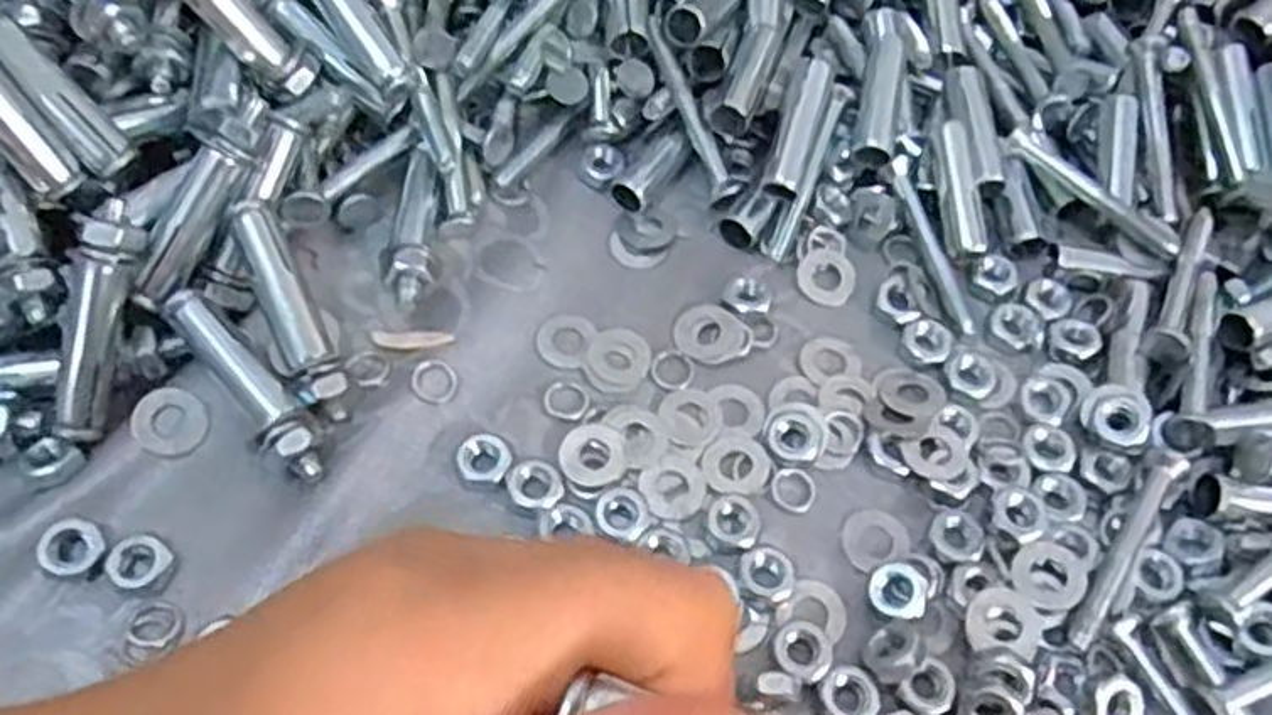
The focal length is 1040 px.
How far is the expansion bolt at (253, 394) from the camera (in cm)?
24.8
